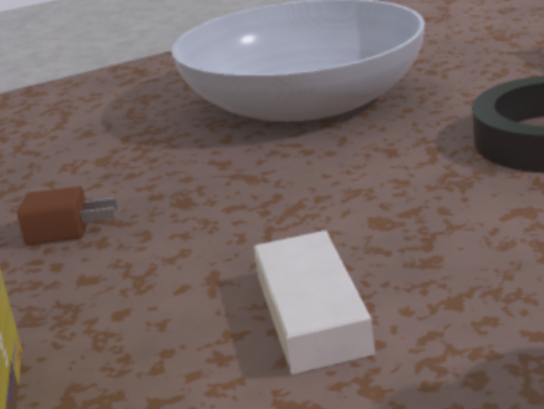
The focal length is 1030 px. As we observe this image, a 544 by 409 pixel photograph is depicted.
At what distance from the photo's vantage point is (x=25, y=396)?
1.515ft

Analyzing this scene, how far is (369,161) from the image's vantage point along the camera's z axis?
0.64 m

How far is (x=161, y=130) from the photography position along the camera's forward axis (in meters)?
0.73

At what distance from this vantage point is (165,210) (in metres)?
0.61

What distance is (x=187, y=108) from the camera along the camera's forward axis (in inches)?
30.11

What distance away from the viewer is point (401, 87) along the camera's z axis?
0.75 meters

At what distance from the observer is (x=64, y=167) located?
69.2 centimetres

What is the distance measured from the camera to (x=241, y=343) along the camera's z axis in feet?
1.55
